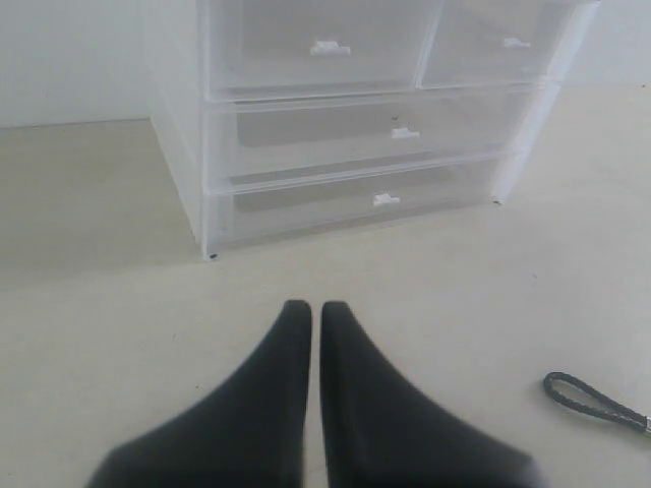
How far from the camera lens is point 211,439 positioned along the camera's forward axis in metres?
0.064

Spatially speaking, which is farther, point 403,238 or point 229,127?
point 403,238

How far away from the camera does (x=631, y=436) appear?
1.216 feet

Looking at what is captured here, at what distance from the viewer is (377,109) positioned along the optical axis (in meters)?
0.429

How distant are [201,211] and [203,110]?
0.307ft

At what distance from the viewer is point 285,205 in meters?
0.456

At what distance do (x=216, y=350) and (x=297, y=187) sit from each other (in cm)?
15.7

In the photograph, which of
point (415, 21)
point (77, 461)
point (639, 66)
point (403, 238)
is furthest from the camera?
point (639, 66)

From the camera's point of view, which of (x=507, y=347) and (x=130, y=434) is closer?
(x=130, y=434)

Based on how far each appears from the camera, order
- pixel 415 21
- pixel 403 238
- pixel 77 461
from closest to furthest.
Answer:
pixel 77 461 → pixel 415 21 → pixel 403 238

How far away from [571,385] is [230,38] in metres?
0.368

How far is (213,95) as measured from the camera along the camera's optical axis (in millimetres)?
358

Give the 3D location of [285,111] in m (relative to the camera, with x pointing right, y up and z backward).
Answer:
(-0.030, 0.086, -0.393)

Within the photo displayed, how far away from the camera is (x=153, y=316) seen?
393 mm

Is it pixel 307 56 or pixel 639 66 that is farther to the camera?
pixel 639 66

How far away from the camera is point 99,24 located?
1.746ft

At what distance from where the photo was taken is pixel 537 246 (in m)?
0.531

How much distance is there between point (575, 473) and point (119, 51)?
22.61 inches

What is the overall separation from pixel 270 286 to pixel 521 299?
0.760 ft

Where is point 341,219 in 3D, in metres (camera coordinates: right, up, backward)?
(0.018, 0.002, -0.499)

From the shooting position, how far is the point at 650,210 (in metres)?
0.618

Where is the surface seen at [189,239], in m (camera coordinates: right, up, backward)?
(-0.125, -0.017, -0.467)

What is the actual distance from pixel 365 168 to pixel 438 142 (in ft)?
0.262
